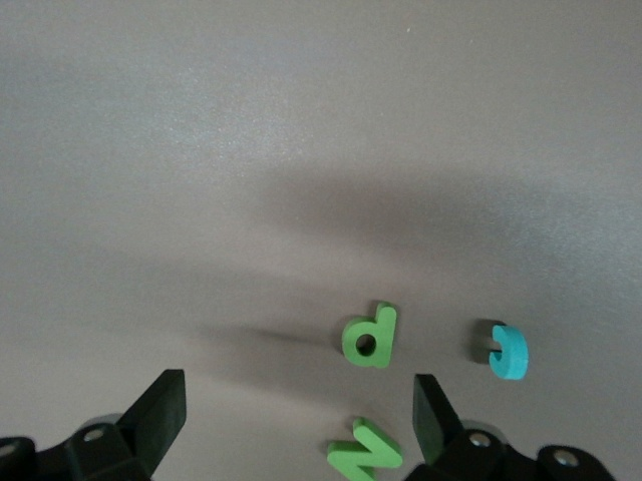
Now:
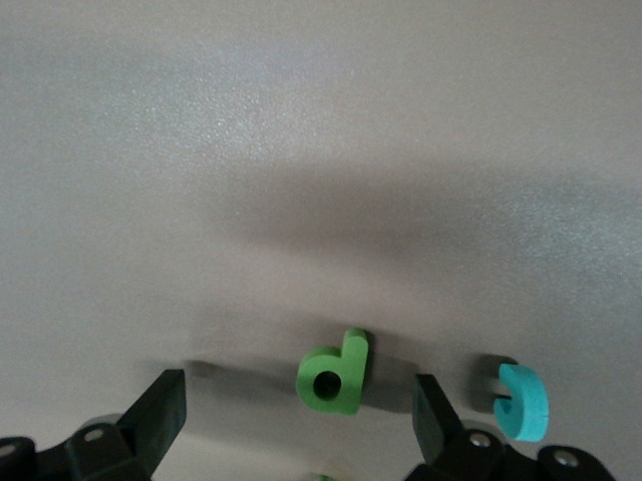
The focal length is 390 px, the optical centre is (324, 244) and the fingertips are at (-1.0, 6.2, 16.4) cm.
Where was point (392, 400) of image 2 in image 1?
[413, 354]
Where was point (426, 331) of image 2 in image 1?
[437, 302]
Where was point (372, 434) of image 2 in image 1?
[400, 382]
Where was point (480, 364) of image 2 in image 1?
[478, 326]
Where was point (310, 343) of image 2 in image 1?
[348, 311]
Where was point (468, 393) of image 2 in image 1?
[470, 348]
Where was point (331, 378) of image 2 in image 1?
[368, 339]
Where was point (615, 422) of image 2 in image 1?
[578, 366]
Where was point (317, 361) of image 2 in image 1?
[358, 326]
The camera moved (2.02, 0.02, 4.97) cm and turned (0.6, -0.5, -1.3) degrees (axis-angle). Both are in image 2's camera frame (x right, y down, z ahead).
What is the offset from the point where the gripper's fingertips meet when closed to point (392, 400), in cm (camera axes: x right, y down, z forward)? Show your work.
In image 1: (413, 354)
Lens distortion: small
Corrected for the turn = (413, 354) rotated by (-0.6, 0.5, 1.3) degrees = (414, 361)
Shift in y = 361 - 400 = -39 px
Pixels from centre = 361 - 244 = 117 px
Depth = (focal length * move down - pixels from centre * move ahead) / shift = (390 * 0.02 - 117 * 4.97) / (-39) = (7.8 - 581.49) / (-39) = -573.69 / (-39) = 14.7 cm
Right of the camera = (x - centre x) * depth / focal length = (392 - 324) * 14.7 / 390 = 2.6 cm
Down from the camera = (y - centre y) * depth / focal length = (400 - 244) * 14.7 / 390 = 5.9 cm
Offset = (right, down, depth) - fingertips = (2.6, 5.9, 14.7) - (-1.0, 6.2, 16.4) = (3.6, -0.3, -1.7) cm
Would the fingertips close on that exact spot? maybe
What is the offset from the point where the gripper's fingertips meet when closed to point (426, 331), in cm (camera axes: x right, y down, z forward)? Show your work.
In image 1: (437, 302)
Lens distortion: small
Corrected for the turn = (437, 302) rotated by (-0.6, 0.5, 1.3) degrees = (439, 309)
Shift in y = 309 - 331 = -22 px
Pixels from centre = 309 - 244 = 65 px
Depth = (focal length * move down - pixels from centre * move ahead) / shift = (390 * 0.02 - 65 * 4.97) / (-22) = (7.8 - 323.05) / (-22) = -315.25 / (-22) = 14.3 cm
Right of the camera = (x - centre x) * depth / focal length = (426 - 324) * 14.3 / 390 = 3.7 cm
Down from the camera = (y - centre y) * depth / focal length = (331 - 244) * 14.3 / 390 = 3.2 cm
Offset = (right, down, depth) - fingertips = (3.7, 3.2, 14.3) - (-1.0, 6.2, 16.4) = (4.7, -3.0, -2.1) cm
Would the fingertips close on that exact spot? no
